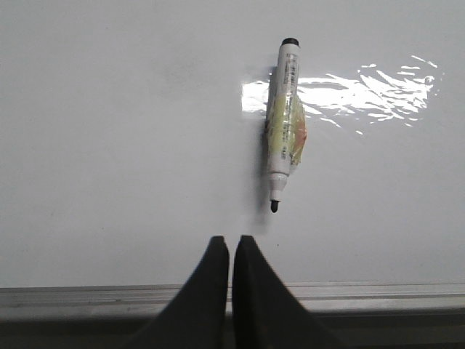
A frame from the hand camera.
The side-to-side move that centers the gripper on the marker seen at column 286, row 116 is 4.0 centimeters to the right.
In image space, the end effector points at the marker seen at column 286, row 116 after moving up.
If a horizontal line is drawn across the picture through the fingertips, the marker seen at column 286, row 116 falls above it.
